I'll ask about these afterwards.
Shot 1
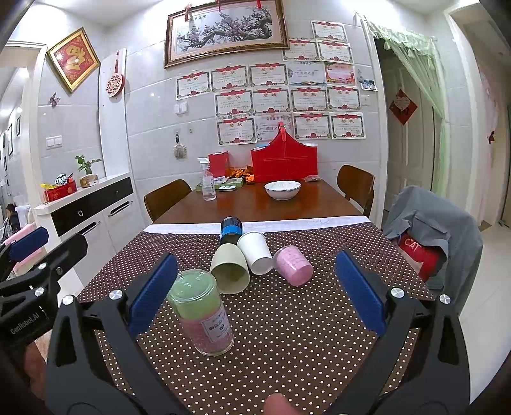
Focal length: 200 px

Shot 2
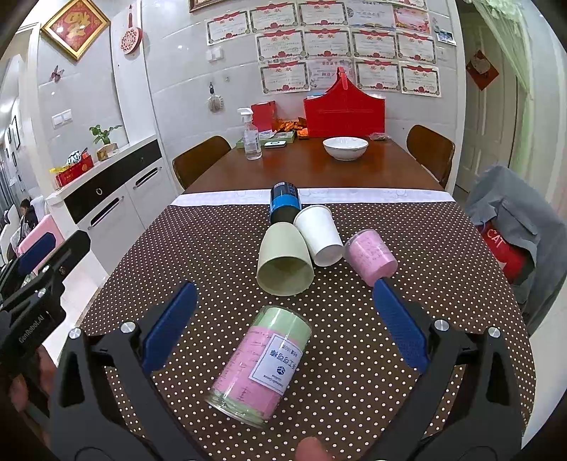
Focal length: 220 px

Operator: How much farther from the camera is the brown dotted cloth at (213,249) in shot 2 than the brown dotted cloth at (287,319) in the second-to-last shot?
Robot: 13.6 cm
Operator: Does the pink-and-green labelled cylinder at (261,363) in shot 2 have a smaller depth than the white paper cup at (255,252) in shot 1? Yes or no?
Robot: Yes
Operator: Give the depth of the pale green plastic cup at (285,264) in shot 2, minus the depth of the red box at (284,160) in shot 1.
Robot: -83.2 cm
